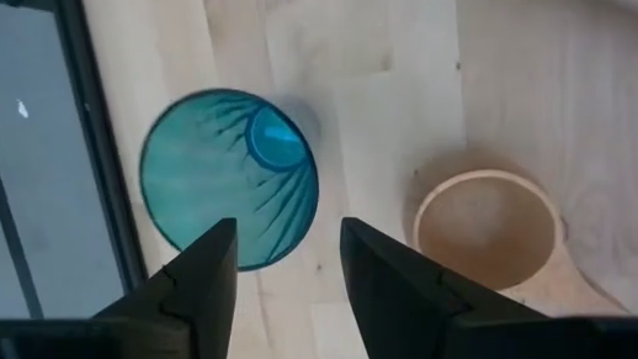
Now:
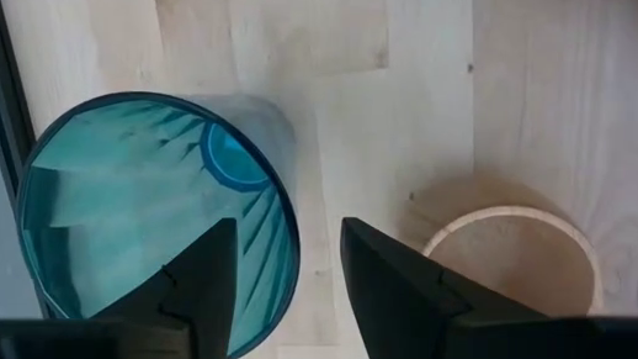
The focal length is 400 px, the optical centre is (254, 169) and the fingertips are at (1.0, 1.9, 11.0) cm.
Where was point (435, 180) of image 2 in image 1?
[433, 156]
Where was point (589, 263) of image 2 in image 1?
[550, 213]
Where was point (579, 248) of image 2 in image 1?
[541, 202]
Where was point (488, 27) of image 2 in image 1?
[471, 35]
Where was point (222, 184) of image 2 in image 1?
[262, 167]
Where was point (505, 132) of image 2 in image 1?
[489, 116]
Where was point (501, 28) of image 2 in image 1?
[482, 35]
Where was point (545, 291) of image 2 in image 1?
[519, 240]
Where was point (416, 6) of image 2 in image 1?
[412, 21]
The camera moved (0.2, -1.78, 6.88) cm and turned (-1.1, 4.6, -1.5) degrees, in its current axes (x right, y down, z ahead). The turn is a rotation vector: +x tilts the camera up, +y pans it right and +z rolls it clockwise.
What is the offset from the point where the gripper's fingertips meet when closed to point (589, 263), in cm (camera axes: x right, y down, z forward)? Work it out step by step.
Match in image 1: (550, 213)
Lens distortion: small
Corrected for the turn = (550, 213) rotated by (1.1, -4.6, 1.5) degrees = (501, 210)
Parallax in x = 501 − 589 = -88 px
Pixels from centre = 501 − 254 = 247 px
Depth = (focal length × move right − pixels from centre × move ahead) / parallax = (400 × 0.2 − 247 × 6.88) / (-88) = (80 − 1699.36) / (-88) = -1619.36 / (-88) = 18.4 cm
Right of the camera ≈ 15.6 cm
Down from the camera ≈ 4.4 cm
From the fingertips = (right, down, depth) − fingertips = (15.6, 4.4, 18.4) − (1.0, 1.9, 11.0) = (14.6, 2.5, 7.4) cm
Between the fingers? no
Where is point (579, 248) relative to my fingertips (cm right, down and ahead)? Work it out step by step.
Match in image 1: (541, 202)
Lens distortion: small
Corrected for the turn = (541, 202) rotated by (1.1, -4.6, 1.5) degrees = (494, 199)
Parallax in x = 494 − 579 = -85 px
Pixels from centre = 494 − 254 = 240 px
Depth = (focal length × move right − pixels from centre × move ahead) / parallax = (400 × 0.2 − 240 × 6.88) / (-85) = (80 − 1651.2) / (-85) = -1571.2 / (-85) = 18.5 cm
Right of the camera ≈ 15.2 cm
Down from the camera ≈ 3.7 cm
From the fingertips = (right, down, depth) − fingertips = (15.2, 3.7, 18.5) − (1.0, 1.9, 11.0) = (14.2, 1.8, 7.5) cm
Between the fingers? no
